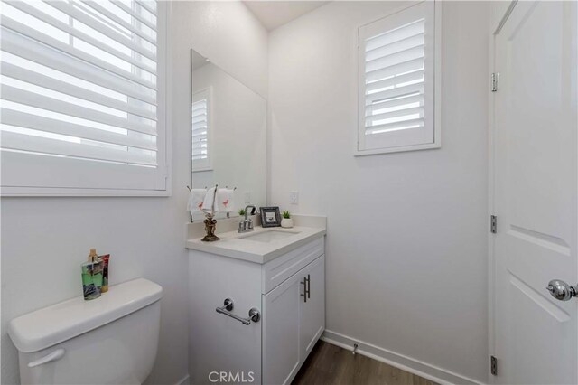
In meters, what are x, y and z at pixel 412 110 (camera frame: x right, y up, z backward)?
(0.78, 0.52, -1.37)

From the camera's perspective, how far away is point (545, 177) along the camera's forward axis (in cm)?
78

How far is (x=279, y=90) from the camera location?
194 cm

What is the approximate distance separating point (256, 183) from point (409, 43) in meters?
1.44

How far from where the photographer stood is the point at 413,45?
138 cm

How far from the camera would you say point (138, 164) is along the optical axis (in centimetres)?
104

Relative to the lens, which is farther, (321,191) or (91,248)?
(321,191)

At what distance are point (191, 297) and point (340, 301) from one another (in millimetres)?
1068

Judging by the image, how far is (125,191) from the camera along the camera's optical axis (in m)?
0.99

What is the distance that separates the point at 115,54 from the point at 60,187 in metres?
0.61

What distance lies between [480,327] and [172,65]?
2285 millimetres

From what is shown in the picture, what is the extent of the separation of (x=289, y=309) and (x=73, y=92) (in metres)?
1.40

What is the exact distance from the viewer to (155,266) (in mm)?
1116

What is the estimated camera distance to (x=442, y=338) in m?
1.33

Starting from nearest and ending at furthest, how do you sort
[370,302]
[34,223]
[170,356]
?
[34,223] → [170,356] → [370,302]

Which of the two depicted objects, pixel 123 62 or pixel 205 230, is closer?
pixel 123 62

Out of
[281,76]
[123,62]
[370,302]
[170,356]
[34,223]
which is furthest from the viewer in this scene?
[281,76]

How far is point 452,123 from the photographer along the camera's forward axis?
1.29m

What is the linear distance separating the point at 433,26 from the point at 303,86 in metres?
0.91

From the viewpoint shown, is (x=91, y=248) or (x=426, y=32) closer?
(x=91, y=248)

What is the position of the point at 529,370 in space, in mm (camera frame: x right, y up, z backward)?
(974, -718, -874)

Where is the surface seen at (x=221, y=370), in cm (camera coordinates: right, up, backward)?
(-36, -95, -115)

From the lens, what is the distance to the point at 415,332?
1406 millimetres
